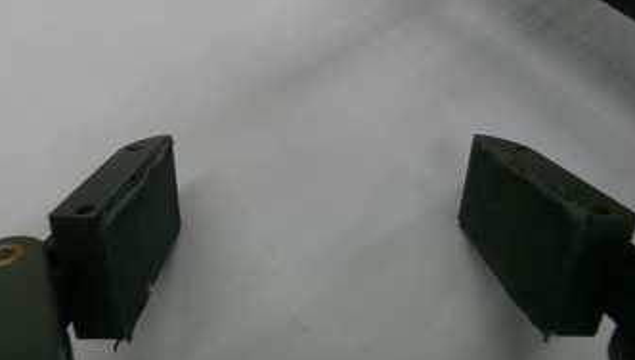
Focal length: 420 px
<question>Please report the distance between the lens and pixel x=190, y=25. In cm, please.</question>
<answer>About 15.1 cm.</answer>
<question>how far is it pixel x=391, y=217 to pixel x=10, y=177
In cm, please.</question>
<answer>About 11.9 cm.</answer>
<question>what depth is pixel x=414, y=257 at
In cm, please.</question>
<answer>About 12.0 cm.</answer>
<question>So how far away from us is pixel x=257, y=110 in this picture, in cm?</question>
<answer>About 13.8 cm.</answer>
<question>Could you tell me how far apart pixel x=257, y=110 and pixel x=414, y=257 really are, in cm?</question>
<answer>About 6.8 cm.</answer>
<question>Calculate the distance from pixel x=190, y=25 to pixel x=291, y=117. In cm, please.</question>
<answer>About 5.5 cm.</answer>
